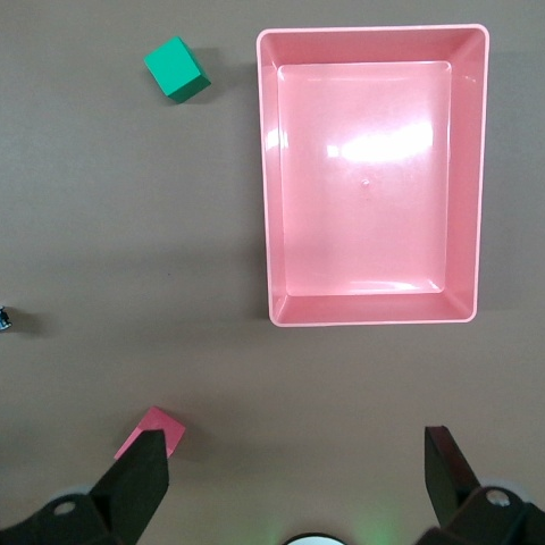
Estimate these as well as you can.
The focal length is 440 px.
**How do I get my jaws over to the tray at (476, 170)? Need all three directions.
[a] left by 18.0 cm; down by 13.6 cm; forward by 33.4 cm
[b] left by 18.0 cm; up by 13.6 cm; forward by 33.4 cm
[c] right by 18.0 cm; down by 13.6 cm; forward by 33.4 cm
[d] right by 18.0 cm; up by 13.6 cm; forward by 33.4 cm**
[d]

